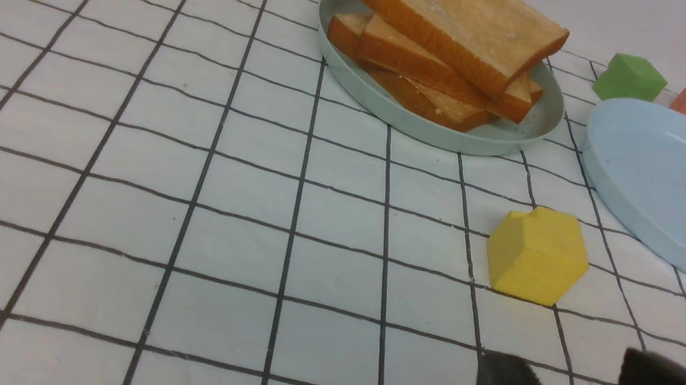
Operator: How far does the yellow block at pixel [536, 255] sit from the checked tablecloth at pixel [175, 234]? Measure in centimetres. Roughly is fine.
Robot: 16 centimetres.
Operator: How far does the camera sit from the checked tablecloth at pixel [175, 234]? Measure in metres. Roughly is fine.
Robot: 0.25 metres.
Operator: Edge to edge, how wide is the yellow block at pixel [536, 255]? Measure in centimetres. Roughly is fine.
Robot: 5 centimetres.
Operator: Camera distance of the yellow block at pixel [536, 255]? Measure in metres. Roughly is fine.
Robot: 0.28 metres.
